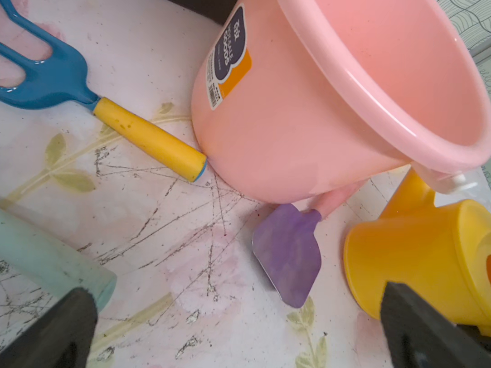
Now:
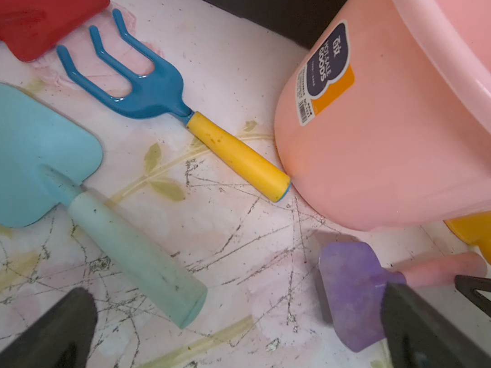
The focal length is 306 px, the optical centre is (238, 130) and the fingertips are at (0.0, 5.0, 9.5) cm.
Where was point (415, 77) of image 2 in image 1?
[297, 62]
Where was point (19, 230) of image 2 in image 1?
out of view
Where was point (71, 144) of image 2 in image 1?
out of view
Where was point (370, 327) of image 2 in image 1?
[306, 279]
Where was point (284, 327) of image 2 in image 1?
[204, 299]
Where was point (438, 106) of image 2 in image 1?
[318, 88]
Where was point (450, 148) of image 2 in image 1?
[333, 125]
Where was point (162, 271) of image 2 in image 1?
[64, 266]
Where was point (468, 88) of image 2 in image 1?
[339, 77]
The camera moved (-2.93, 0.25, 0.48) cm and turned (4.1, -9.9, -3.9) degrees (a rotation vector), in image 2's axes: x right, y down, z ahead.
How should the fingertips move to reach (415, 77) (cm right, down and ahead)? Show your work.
Same point in image 1: (297, 62)
Lens distortion: small
Without the rotation = (297, 62) rotated by (-4.1, 9.9, 3.9) degrees = (357, 88)
Parallax in x = 357 - 415 = -58 px
Pixels from centre = 357 - 238 = 119 px
Depth = (focal length × move right - pixels from centre × move ahead) / parallax = (306 × (-2.93) - 119 × 0.48) / (-58) = (-896.58 - 57.12) / (-58) = -953.7 / (-58) = 16.4 cm
Right of the camera ≈ 9.5 cm
Down from the camera ≈ -2.6 cm
Offset = (right, down, depth) - fingertips = (9.5, -2.6, 16.4) - (0.0, 5.0, 9.5) = (9.5, -7.6, 6.9) cm
If I closed now, would that point be between the fingertips? no
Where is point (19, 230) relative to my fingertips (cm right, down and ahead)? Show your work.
Same point in image 1: out of view, so can't triangulate
Estimated depth ≈ 19.1 cm
Right of the camera ≈ -13.7 cm
Down from the camera ≈ 5.9 cm
Offset = (right, down, depth) - fingertips = (-13.7, 5.9, 19.1) - (0.0, 5.0, 9.5) = (-13.7, 0.9, 9.6) cm
If I closed now, would that point be between the fingertips? no
